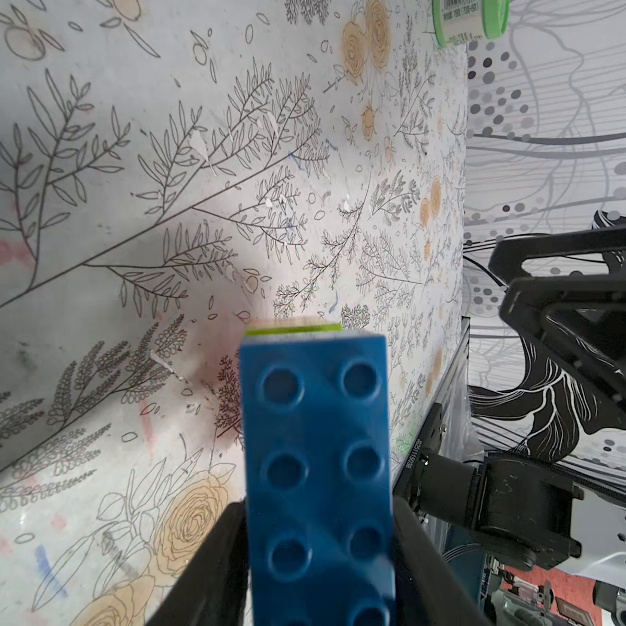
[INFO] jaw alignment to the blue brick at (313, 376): 0.0 centimetres to the right and 4.3 centimetres up
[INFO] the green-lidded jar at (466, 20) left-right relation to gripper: Right
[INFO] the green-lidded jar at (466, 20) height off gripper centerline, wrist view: 16.4 centimetres up
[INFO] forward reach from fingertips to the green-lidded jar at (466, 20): 32.1 centimetres
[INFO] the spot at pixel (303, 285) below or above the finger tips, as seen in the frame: Above
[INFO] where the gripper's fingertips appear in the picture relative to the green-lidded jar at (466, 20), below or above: Below
